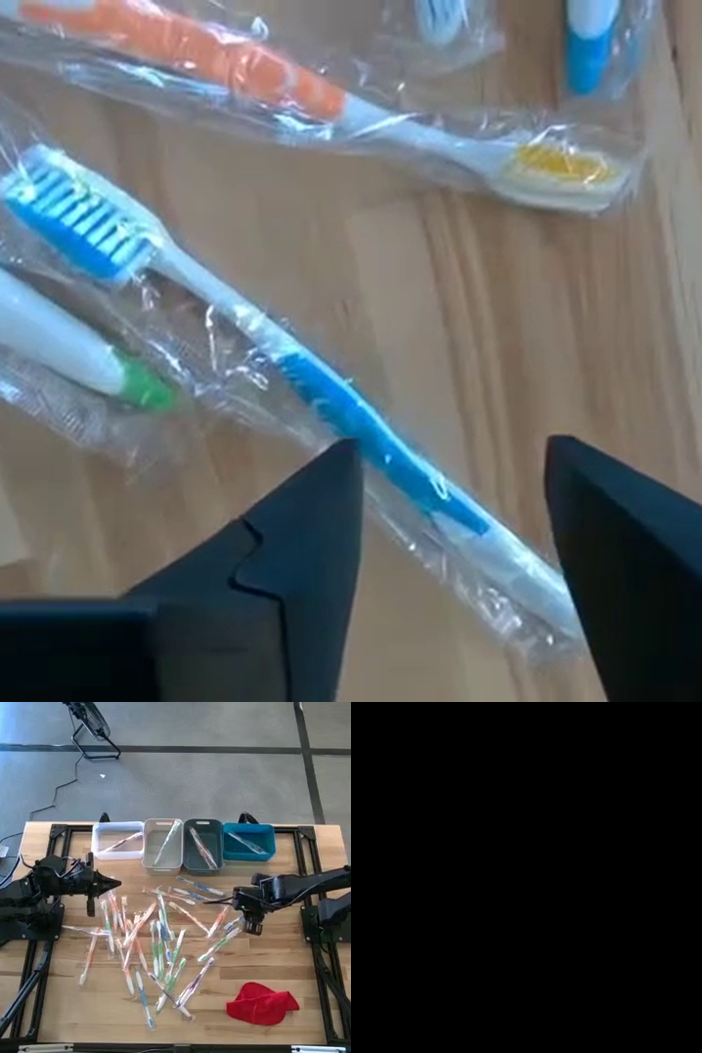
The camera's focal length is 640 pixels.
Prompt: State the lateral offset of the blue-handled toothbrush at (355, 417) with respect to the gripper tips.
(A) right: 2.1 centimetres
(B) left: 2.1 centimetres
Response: B

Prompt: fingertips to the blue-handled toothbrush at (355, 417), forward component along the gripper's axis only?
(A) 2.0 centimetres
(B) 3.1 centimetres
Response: B

